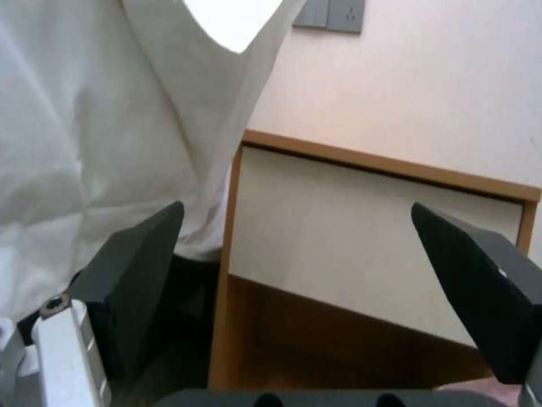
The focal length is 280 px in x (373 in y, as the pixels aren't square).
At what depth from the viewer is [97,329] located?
7.2cm

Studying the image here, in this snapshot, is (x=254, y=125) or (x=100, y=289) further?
(x=254, y=125)

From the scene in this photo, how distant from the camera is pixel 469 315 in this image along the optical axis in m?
0.090

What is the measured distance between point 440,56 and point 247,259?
0.572m

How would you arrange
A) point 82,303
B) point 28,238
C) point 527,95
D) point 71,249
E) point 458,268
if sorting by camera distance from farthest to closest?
point 527,95, point 71,249, point 28,238, point 458,268, point 82,303

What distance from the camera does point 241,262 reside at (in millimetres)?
411

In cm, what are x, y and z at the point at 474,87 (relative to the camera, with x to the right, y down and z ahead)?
(45.9, -19.6, 61.5)

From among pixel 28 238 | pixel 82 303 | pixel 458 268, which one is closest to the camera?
pixel 82 303

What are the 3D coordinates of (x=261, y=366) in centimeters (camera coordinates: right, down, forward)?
(-2.2, 27.1, 61.2)

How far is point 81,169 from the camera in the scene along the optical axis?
7.29 inches

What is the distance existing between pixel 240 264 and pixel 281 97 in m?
0.412

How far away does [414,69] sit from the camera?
2.100 ft

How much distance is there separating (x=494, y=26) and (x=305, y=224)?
58.5 cm

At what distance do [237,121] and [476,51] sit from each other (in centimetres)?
64.0

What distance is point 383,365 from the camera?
66.0 cm

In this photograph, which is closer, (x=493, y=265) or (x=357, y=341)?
(x=493, y=265)

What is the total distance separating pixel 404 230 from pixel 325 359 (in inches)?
16.45

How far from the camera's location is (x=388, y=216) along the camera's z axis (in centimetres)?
36.0

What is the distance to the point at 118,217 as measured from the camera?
22.7cm

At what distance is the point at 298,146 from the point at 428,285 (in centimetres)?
21.6

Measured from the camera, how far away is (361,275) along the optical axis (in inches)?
14.72

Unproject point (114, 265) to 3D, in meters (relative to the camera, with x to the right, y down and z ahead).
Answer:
(-0.047, 0.014, 0.081)

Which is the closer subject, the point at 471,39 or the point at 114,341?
the point at 114,341
